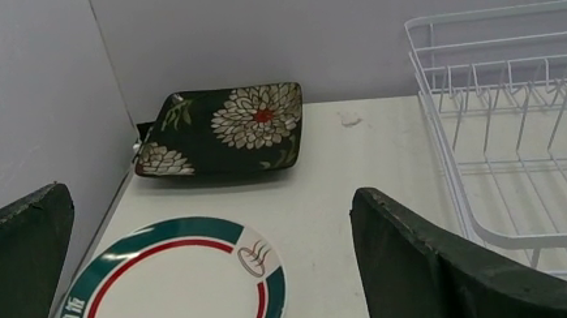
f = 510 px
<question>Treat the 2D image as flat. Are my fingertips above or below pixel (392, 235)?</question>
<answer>above</answer>
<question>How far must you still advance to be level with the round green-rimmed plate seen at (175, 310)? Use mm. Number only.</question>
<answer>85</answer>
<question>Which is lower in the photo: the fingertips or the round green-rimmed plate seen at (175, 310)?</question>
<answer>the round green-rimmed plate seen at (175, 310)</answer>
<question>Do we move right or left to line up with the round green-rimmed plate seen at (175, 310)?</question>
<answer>left</answer>
